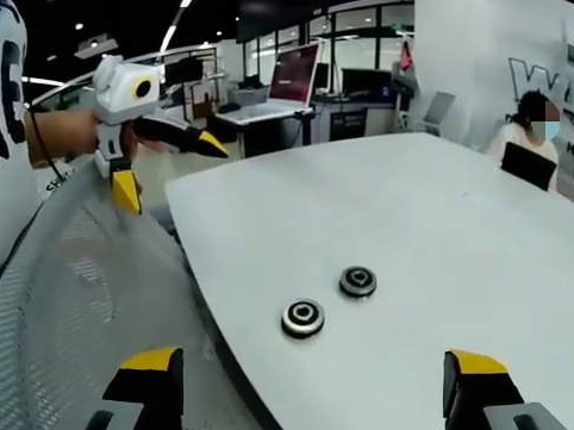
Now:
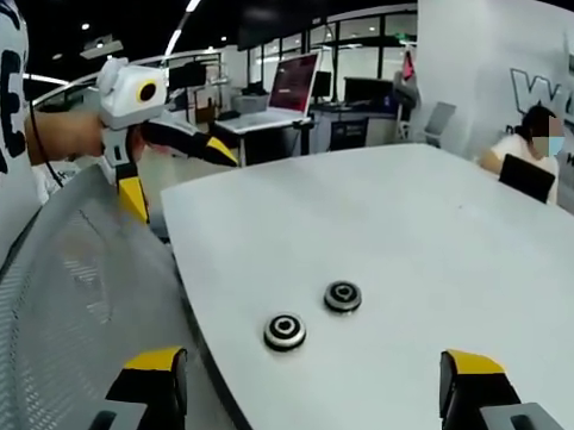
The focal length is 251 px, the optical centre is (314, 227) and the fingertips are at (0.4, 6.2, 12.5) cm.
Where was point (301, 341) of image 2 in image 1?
[319, 327]
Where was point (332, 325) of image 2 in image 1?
[349, 311]
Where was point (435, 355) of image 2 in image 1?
[441, 354]
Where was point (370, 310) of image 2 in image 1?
[386, 295]
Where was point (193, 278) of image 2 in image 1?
[204, 269]
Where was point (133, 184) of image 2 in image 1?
[127, 176]
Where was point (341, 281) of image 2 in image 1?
[356, 267]
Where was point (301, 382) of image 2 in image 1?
[321, 371]
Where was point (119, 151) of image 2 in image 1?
[113, 146]
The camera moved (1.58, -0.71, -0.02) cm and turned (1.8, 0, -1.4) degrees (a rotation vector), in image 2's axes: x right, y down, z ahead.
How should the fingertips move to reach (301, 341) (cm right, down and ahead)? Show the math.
Match in image 1: (319, 327)
Lens distortion: too large to triangulate
Estimated depth ≈ 23.3 cm
Right of the camera ≈ -1.3 cm
Down from the camera ≈ 11.4 cm
Offset = (right, down, depth) - fingertips = (-1.3, 11.4, 23.3) - (0.4, 6.2, 12.5) = (-1.7, 5.2, 10.8) cm
Between the fingers? no
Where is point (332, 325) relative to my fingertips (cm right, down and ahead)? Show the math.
Match in image 1: (349, 311)
Lens distortion: small
With the camera's turn undone = (349, 311) rotated by (-1.8, 0, 1.4) degrees = (347, 321)
Disparity in x = 347 - 332 = 15 px
Pixels from centre = 347 - 314 = 33 px
Depth = (focal length × move right - pixels from centre × move ahead) / disparity = (251 × 1.58 - 33 × (-0.02)) / 15 = (396.58 - (-0.66)) / 15 = 397.24 / 15 = 26.5 cm
Right of the camera ≈ 2.1 cm
Down from the camera ≈ 10.9 cm
Offset = (right, down, depth) - fingertips = (2.1, 10.9, 26.5) - (0.4, 6.2, 12.5) = (1.7, 4.7, 14.0) cm
Between the fingers? no
